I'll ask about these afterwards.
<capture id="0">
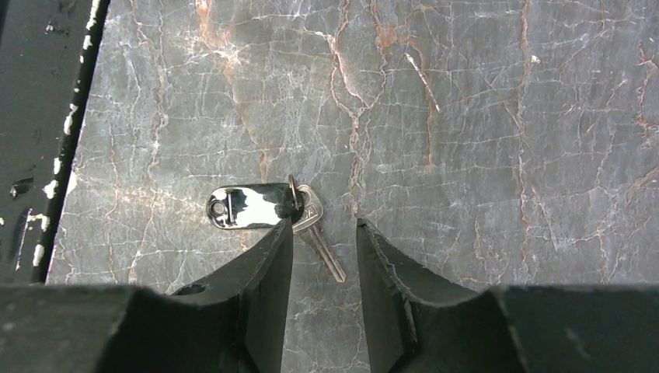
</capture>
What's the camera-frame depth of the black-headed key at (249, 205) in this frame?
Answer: 16.5 cm.
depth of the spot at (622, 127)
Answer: 17.3 cm.
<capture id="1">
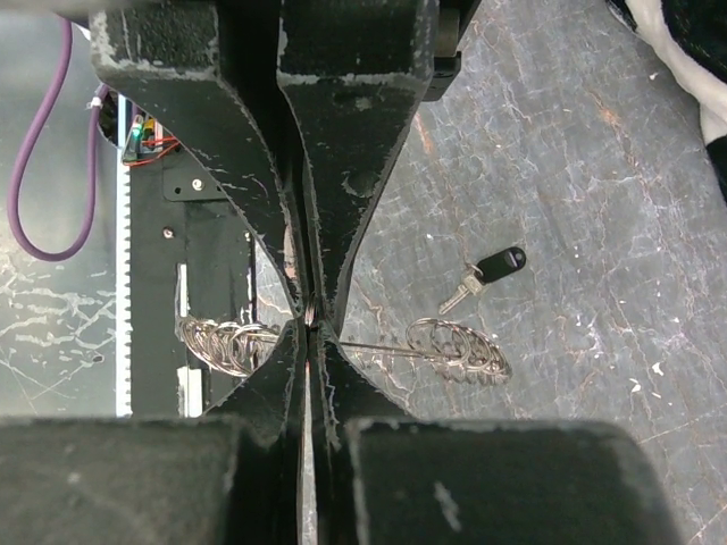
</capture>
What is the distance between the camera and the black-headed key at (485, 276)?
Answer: 45.2 cm.
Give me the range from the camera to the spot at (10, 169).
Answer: 44.3 cm.
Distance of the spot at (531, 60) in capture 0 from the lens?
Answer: 17.0 cm.
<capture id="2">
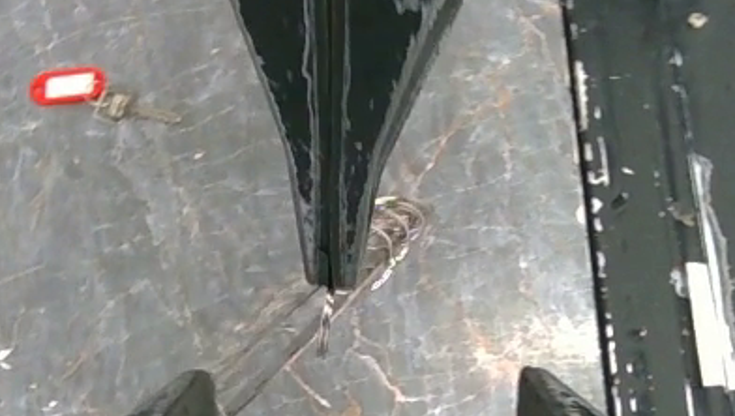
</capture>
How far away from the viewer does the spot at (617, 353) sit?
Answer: 42.9 cm.
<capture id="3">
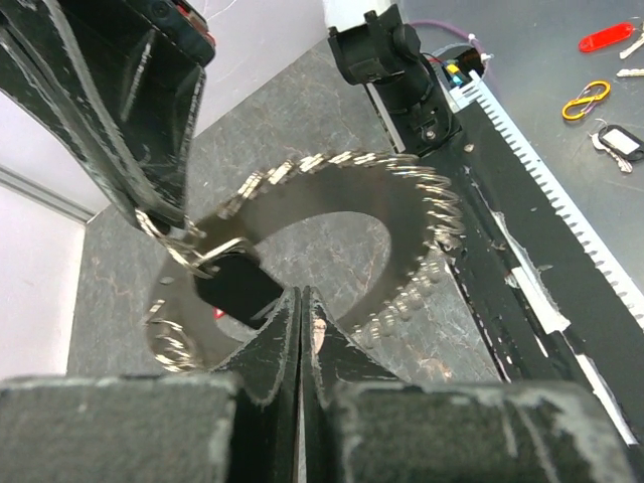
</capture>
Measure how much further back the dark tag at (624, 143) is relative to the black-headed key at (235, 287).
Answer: 26.2 cm.
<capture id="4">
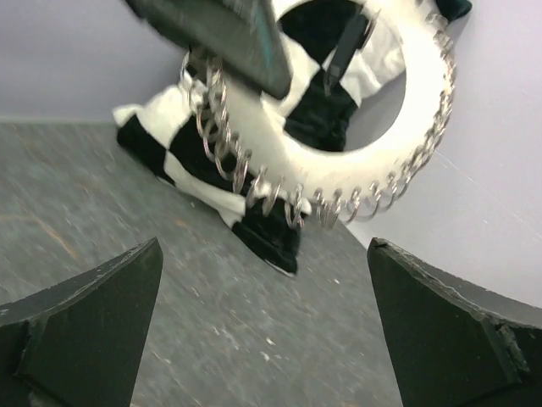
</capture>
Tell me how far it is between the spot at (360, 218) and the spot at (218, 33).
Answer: 68.7 cm.
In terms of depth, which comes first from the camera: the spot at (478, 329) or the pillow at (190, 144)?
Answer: The spot at (478, 329).
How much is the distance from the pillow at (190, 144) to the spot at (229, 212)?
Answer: 12.6 cm.
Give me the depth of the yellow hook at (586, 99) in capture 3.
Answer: 45.5 cm.
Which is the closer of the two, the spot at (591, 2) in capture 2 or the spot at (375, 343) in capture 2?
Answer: The spot at (375, 343) in capture 2.
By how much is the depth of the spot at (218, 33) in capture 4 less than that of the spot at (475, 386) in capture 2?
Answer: 25.1 cm.
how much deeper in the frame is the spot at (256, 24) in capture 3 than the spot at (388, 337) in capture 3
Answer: 29.5 cm.
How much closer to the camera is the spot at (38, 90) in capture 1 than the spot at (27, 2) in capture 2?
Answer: 9.0 cm.
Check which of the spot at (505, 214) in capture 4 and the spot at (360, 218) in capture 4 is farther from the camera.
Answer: The spot at (360, 218) in capture 4.
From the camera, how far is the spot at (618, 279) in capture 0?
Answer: 17.6 cm.
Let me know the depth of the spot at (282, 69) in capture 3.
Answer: 84.3 cm.
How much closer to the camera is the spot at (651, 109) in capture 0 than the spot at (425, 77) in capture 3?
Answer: 37.1 cm.
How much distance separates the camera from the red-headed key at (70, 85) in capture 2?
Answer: 51.1 cm.
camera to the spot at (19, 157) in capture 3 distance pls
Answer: 87.3 cm.
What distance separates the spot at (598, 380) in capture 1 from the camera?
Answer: 44.7 cm.
